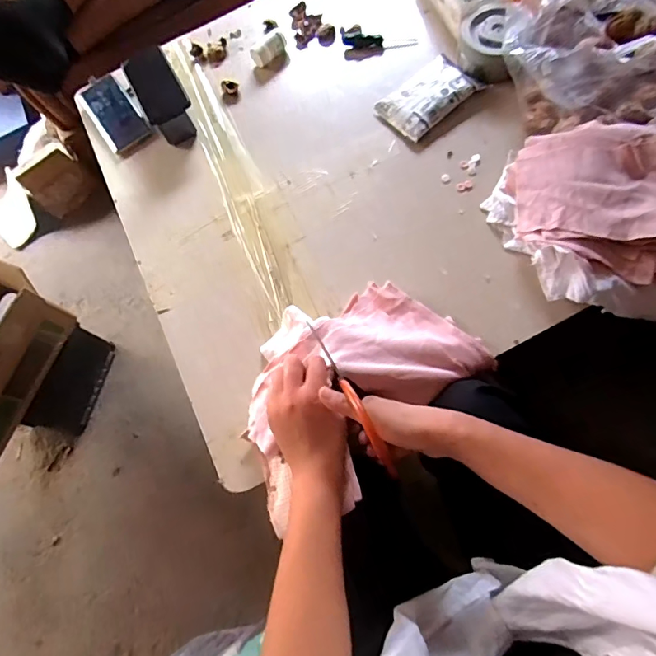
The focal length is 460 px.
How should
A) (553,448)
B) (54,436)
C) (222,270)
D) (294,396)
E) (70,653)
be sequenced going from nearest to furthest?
(553,448) → (294,396) → (222,270) → (70,653) → (54,436)

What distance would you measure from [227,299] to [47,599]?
841 millimetres

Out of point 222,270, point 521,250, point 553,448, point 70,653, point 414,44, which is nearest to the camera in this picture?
point 553,448

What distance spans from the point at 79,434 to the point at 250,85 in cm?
86.7

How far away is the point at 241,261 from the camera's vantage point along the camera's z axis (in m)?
0.670

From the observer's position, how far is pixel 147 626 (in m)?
0.960

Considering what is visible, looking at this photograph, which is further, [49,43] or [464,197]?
[49,43]

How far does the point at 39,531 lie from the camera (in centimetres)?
104.7

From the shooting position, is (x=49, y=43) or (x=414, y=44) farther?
(x=49, y=43)

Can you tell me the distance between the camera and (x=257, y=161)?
720 millimetres

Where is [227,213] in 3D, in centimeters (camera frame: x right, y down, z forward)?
(-15.1, -17.3, 69.9)

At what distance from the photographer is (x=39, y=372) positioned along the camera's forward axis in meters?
0.937

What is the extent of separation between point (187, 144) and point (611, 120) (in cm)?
61.5

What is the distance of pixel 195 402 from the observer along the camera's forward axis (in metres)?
0.617

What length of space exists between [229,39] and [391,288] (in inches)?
21.71

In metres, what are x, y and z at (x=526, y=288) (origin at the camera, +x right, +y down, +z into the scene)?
(0.253, -0.051, 0.591)

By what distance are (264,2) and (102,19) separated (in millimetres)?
404

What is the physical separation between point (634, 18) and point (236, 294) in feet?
2.237

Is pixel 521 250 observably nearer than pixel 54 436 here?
Yes

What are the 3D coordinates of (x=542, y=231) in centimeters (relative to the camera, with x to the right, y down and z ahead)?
(26.4, -11.9, 57.1)

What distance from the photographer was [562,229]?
558 mm

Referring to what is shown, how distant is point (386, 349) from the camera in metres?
0.562

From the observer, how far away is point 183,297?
0.665 m
